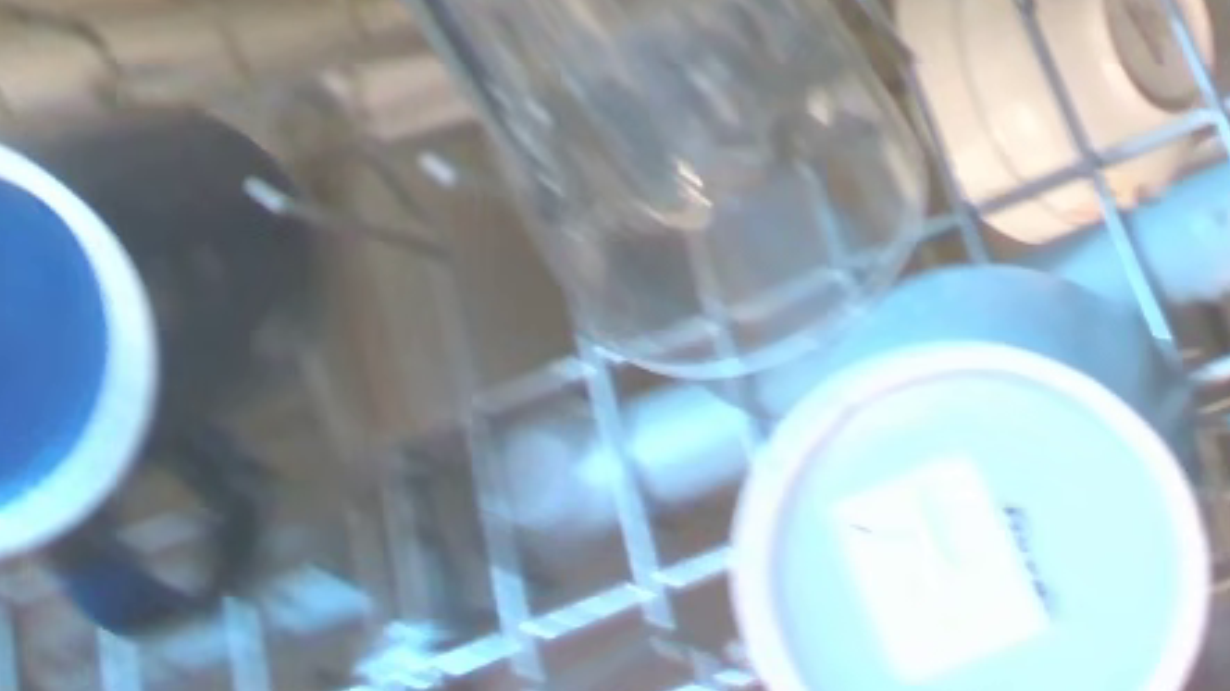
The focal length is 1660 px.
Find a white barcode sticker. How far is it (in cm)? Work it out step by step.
Position in the image: (934, 556)
Endpoints: (905, 476), (978, 659)
Apparent span = √((978 − 905)² + (659 − 476)²) = 197 px
True span ≈ 3.2 cm
Depth = focal length × true span ÷ apparent span = 1660 × 3.2 ÷ 197 = 27.0 cm
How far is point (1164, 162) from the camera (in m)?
0.40
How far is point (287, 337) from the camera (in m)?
0.41
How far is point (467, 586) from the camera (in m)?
0.40
